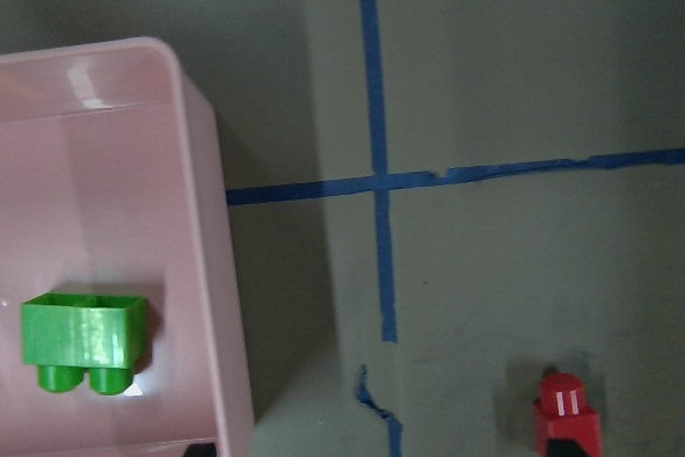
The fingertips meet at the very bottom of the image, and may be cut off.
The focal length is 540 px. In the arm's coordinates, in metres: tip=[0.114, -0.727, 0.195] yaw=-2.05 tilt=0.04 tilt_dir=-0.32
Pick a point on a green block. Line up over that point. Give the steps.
Green block: pixel (74, 333)
Spot straight below the gripper: (359, 323)
Error right in the image ≈ -0.174 m
Error up in the image ≈ 0.004 m
Image right, in the arm's axes = (cos(yaw), sin(yaw)) = (cos(-2.05), sin(-2.05)) = (-0.461, -0.887)
Image up, in the arm's axes = (-sin(yaw), cos(yaw)) = (0.887, -0.461)
Move = error right × image right + error up × image up = -0.174 × (-0.461, -0.887) + 0.004 × (0.887, -0.461) = (0.084, 0.152) m
Goal = tip + move = (0.114, -0.727) + (0.084, 0.152) = (0.198, -0.575) m
Length of the move = √(0.084² + 0.152²) = 0.174 m
Already lined up (within 0.02 m)? 0.174 ≥ 0.02, so no
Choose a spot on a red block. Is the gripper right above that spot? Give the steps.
Red block: pixel (563, 414)
Spot straight below the gripper: (359, 323)
Error right in the image ≈ 0.129 m
Error up in the image ≈ -0.059 m
Image right, in the arm's axes = (cos(yaw), sin(yaw)) = (cos(-2.05), sin(-2.05)) = (-0.461, -0.887)
Image up, in the arm's axes = (-sin(yaw), cos(yaw)) = (0.887, -0.461)
Move = error right × image right + error up × image up = 0.129 × (-0.461, -0.887) + (-0.059) × (0.887, -0.461) = (-0.112, -0.087) m
Goal = tip + move = (0.114, -0.727) + (-0.112, -0.087) = (0.002, -0.814) m
Length of the move = √((-0.112)² + (-0.087)²) = 0.142 m
Lined up (within 0.02 m)? 0.142 ≥ 0.02, so no
